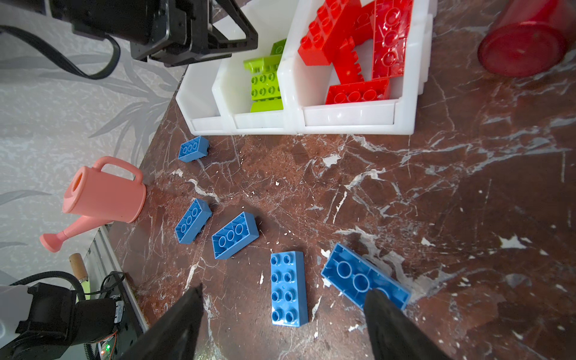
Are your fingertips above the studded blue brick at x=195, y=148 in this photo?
no
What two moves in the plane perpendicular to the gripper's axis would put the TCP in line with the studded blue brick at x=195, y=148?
157 mm left / 33 mm down
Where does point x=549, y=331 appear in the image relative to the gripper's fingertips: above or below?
below
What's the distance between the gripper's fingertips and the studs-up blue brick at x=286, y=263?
roughly 121 mm
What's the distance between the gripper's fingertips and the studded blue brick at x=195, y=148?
roughly 349 mm
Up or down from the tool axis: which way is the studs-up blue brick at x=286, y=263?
down
